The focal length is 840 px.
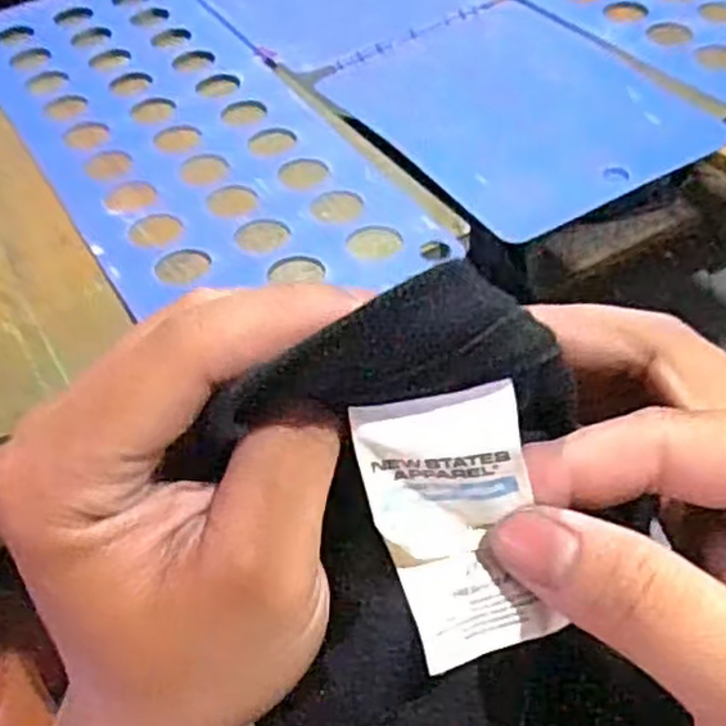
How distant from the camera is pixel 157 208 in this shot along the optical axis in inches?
25.77

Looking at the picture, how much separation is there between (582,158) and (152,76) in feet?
1.271

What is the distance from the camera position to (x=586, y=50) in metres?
0.760

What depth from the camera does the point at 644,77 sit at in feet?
2.374

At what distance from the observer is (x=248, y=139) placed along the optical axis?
2.326 feet

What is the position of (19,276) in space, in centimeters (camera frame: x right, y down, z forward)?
(-24.2, -5.9, 60.0)

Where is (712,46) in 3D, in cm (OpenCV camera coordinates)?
(29.1, -25.9, 76.2)

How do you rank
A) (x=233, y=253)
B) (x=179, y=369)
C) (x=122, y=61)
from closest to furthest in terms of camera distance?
1. (x=179, y=369)
2. (x=233, y=253)
3. (x=122, y=61)

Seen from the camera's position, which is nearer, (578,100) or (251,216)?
(251,216)

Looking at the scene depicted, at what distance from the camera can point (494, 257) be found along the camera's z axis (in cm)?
60.7

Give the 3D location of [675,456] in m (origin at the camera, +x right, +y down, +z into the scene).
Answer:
(0.056, 0.017, 0.153)

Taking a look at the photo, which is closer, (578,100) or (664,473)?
(664,473)

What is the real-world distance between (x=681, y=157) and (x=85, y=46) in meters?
0.548

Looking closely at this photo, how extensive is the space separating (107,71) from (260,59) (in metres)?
0.142

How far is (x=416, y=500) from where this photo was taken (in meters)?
0.157

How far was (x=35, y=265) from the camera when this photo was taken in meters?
0.611

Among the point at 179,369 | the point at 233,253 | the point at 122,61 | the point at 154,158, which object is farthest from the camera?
the point at 122,61

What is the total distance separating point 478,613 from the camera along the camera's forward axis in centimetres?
15.4

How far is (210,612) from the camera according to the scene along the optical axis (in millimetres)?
140

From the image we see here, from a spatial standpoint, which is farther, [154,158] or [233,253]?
[154,158]

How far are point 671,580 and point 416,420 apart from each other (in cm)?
5.1

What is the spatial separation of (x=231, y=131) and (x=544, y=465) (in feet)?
2.018

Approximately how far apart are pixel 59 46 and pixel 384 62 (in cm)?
31.5
